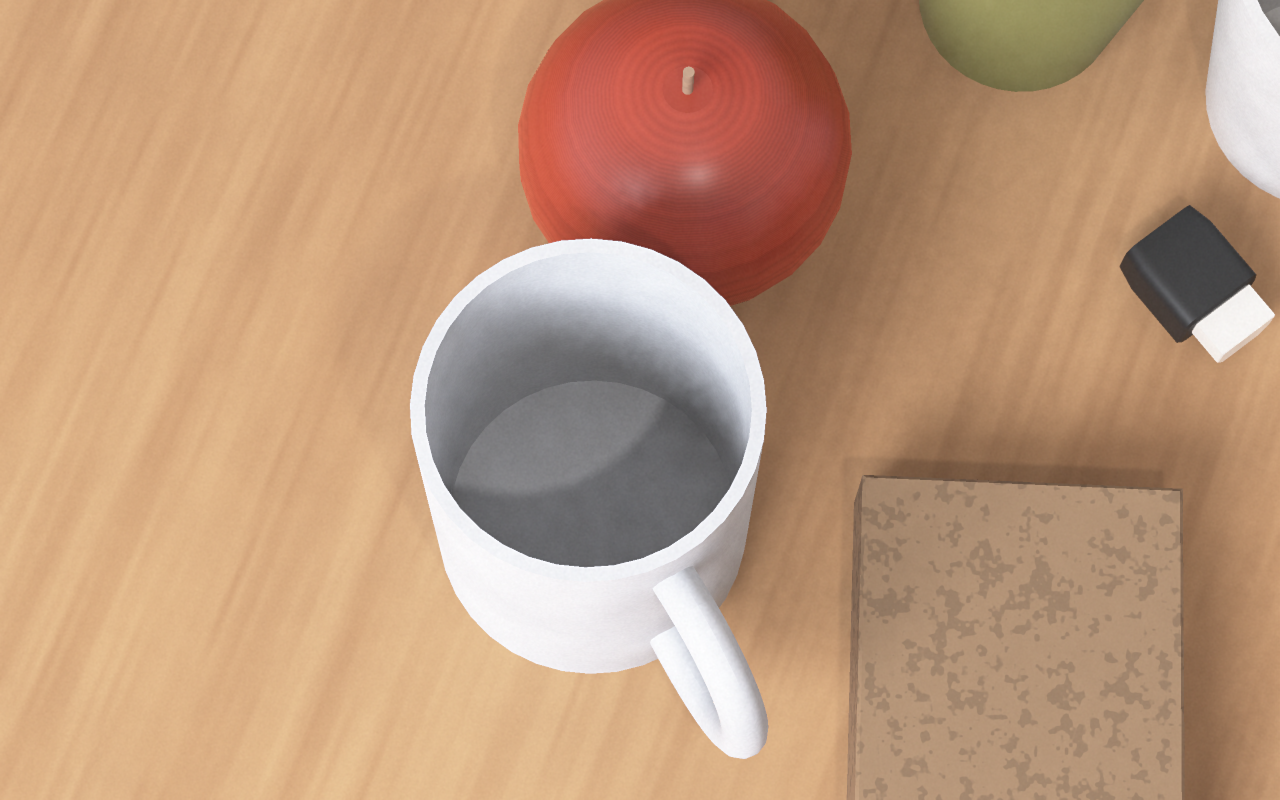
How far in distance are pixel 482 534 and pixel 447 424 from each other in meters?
0.064

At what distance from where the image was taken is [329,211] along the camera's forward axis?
736mm

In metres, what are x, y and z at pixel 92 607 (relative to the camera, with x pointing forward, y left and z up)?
(0.709, 0.129, -0.049)

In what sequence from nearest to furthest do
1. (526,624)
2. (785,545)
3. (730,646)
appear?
1. (730,646)
2. (526,624)
3. (785,545)

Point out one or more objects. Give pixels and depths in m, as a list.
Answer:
- mug [598,467]: 0.715 m

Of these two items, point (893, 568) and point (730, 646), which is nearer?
point (730, 646)

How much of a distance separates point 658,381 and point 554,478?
0.034 meters

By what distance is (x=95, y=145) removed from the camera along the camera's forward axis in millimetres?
740

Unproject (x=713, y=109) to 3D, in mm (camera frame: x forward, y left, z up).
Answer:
(668, -16, 64)

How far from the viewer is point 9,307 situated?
2.391ft

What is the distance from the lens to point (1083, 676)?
0.677m

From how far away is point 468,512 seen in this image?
2.334ft

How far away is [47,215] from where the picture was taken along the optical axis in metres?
0.735

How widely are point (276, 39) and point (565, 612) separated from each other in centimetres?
18.8

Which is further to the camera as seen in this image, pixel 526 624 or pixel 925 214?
pixel 925 214

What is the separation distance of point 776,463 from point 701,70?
10.3 cm

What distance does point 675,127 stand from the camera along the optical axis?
26.26 inches

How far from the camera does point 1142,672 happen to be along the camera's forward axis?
0.677 metres
